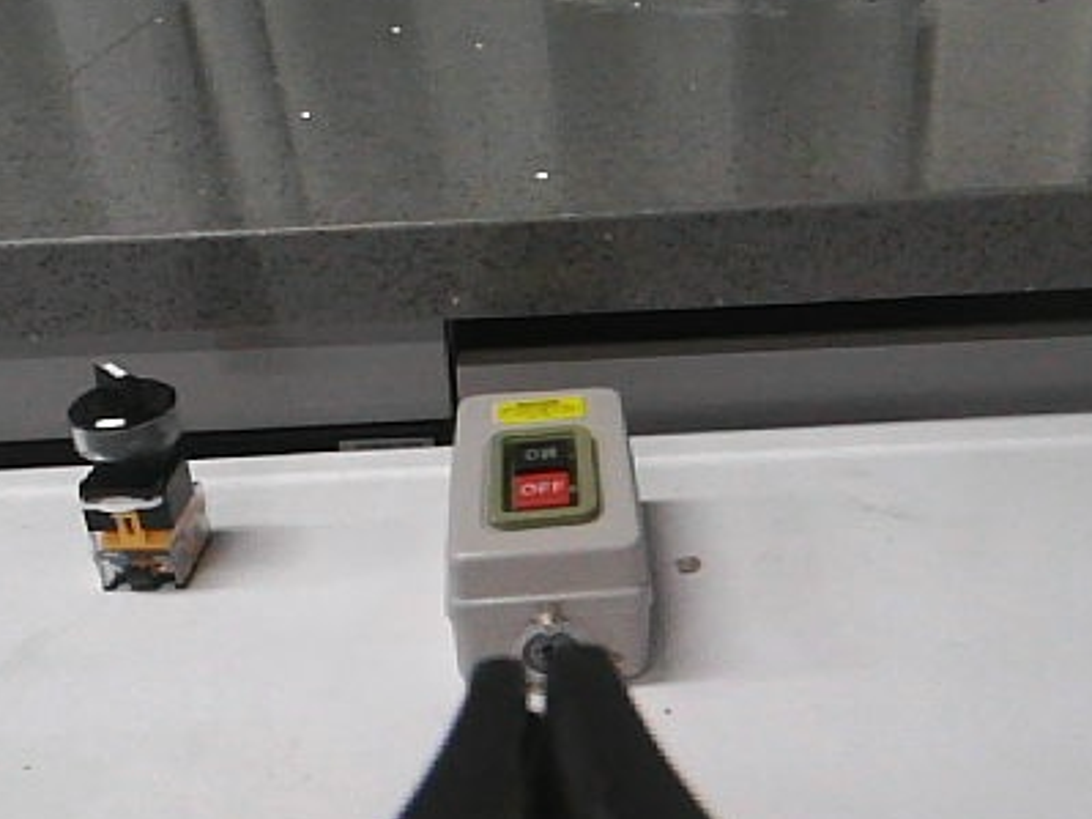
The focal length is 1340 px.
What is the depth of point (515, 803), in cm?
8.6
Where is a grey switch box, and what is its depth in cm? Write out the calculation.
Position in the image: (551, 562)
Opposite edges: (450, 532), (644, 532)
Size in the image = 644 − 450 = 194 px
Actual size ≈ 5.6 cm
Depth = focal length × actual size / size in the image = 1340 × 5.6 / 194 = 38.7 cm
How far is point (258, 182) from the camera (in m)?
0.545
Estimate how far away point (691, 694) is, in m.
0.392
